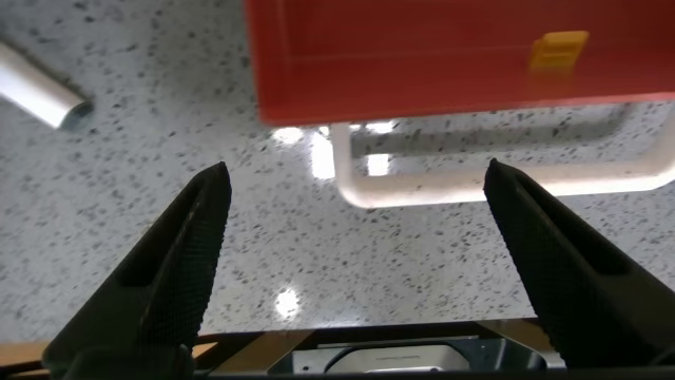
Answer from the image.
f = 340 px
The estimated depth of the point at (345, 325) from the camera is 22.8 cm.
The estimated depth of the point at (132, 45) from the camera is 13.6 cm.
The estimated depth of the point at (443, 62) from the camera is 13.5 cm.
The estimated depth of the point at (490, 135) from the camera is 16.5 cm.
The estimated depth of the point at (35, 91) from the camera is 13.0 cm.
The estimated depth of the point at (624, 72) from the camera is 10.5 cm.
